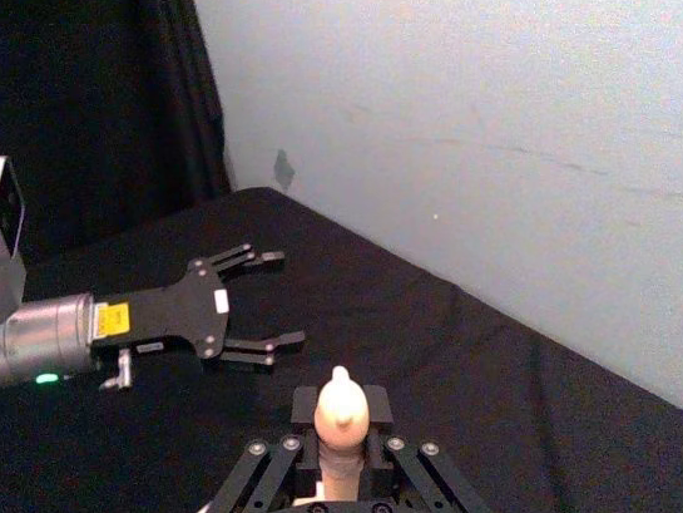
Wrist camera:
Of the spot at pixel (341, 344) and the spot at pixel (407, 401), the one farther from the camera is the spot at pixel (341, 344).
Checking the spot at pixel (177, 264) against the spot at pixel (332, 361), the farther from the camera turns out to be the spot at pixel (177, 264).
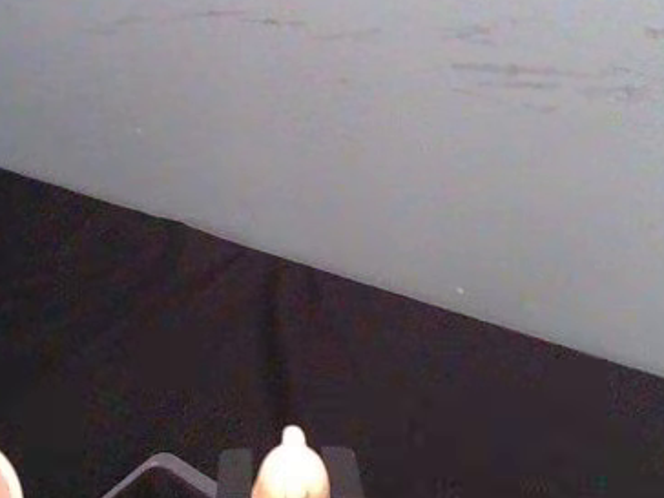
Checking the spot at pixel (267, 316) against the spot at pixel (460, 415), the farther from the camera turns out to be the spot at pixel (267, 316).
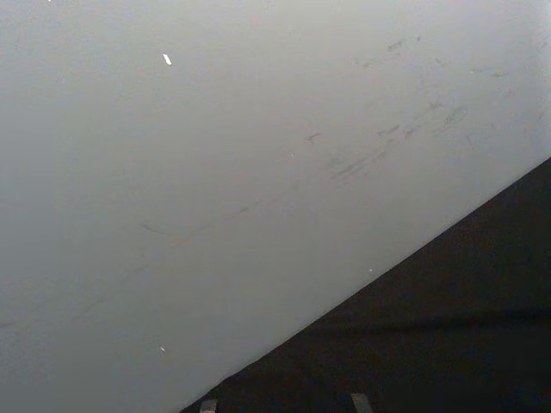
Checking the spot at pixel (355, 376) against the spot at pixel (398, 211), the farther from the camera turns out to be the spot at pixel (398, 211).
